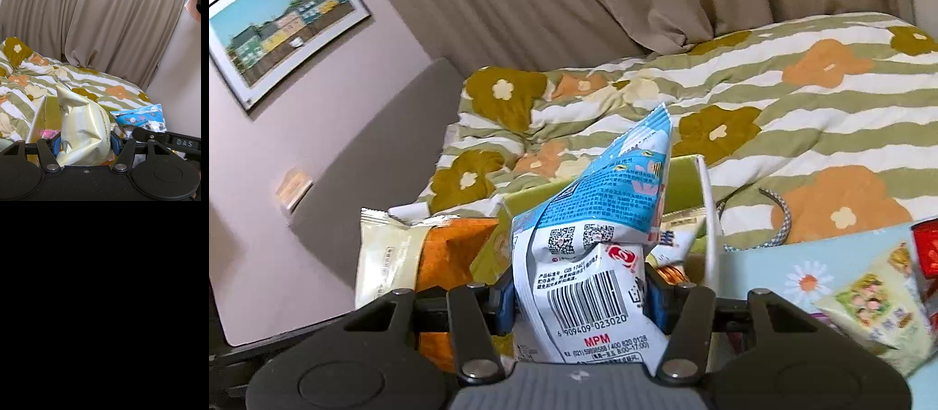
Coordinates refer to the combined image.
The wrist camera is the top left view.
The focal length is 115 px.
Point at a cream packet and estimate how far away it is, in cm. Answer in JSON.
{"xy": [84, 123], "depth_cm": 11.5}
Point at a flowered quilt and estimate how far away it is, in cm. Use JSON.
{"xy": [82, 80], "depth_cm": 106.4}
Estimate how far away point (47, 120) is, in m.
0.350
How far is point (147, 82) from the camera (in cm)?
146.5
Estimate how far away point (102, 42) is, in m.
1.119
